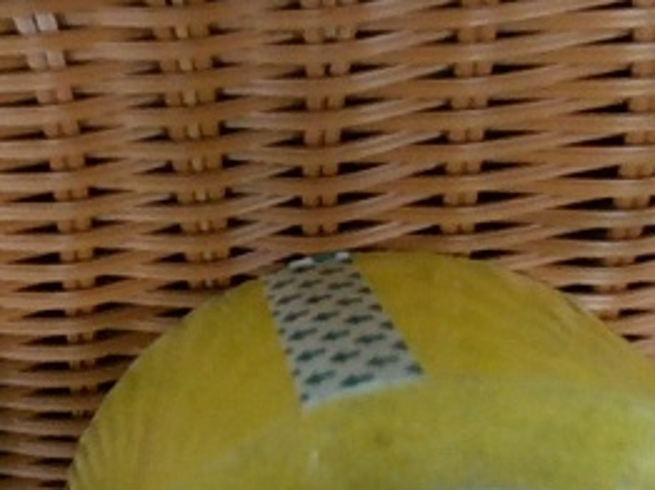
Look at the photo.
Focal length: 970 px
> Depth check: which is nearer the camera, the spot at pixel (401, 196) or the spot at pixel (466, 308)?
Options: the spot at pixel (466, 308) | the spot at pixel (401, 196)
the spot at pixel (466, 308)
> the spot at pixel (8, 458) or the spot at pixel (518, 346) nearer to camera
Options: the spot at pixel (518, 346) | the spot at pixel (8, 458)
the spot at pixel (518, 346)
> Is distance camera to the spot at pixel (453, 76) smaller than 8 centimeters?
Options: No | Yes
No
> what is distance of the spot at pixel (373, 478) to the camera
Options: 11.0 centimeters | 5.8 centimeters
11.0 centimeters
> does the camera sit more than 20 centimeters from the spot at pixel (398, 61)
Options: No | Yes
No
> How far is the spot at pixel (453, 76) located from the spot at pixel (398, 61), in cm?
0.9 centimeters.
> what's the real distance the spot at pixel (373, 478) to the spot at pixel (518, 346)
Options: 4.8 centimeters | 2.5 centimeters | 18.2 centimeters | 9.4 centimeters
2.5 centimeters
